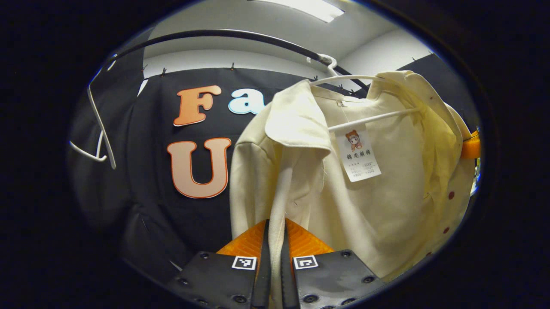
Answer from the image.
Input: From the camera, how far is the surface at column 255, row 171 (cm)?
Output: 17.6 cm
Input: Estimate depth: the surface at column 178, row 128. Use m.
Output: 0.586 m
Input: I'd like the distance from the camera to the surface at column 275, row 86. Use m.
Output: 0.865 m
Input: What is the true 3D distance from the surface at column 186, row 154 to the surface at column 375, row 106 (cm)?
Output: 72.2 cm
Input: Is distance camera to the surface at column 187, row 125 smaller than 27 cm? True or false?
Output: False
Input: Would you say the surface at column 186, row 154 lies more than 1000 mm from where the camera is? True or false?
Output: False
